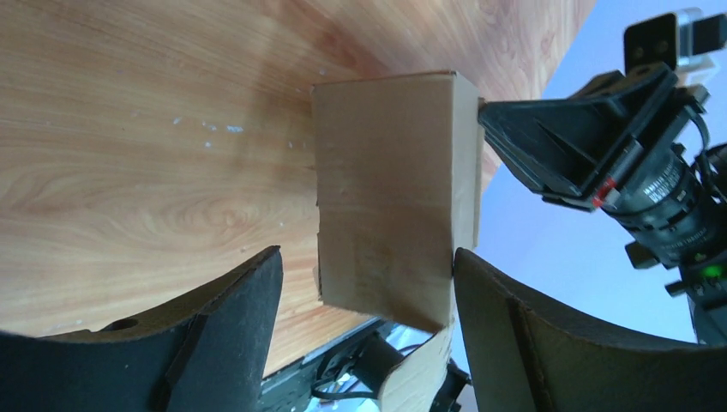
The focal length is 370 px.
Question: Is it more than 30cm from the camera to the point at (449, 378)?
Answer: yes

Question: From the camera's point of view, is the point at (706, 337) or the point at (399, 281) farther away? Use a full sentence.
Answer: Seen from the camera, of the point at (399, 281) and the point at (706, 337) the further one is the point at (706, 337).

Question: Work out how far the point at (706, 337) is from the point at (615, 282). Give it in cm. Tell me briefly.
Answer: Straight-line distance, the point at (706, 337) to the point at (615, 282): 41.6cm.

